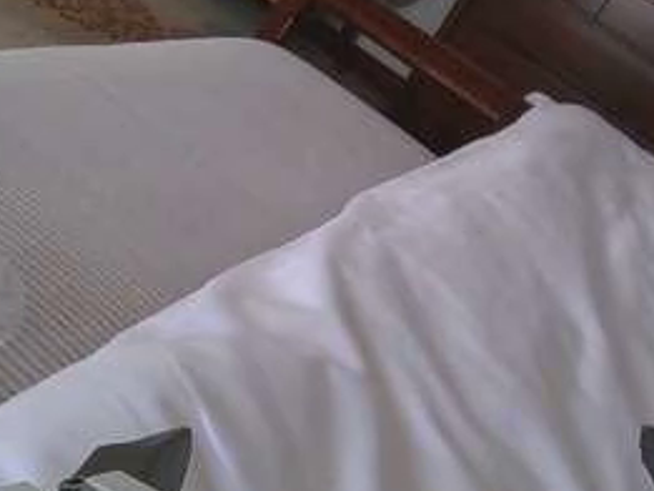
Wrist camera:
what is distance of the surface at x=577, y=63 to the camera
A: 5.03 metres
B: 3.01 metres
B
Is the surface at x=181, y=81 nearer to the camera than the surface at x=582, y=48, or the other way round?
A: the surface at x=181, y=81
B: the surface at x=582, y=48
A
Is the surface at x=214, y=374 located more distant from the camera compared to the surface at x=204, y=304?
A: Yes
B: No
B
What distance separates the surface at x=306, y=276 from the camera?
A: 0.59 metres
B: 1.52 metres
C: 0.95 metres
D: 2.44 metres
A
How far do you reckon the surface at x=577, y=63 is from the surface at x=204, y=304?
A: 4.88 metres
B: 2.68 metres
B
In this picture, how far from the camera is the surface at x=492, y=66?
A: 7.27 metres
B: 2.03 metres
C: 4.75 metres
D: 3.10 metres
D
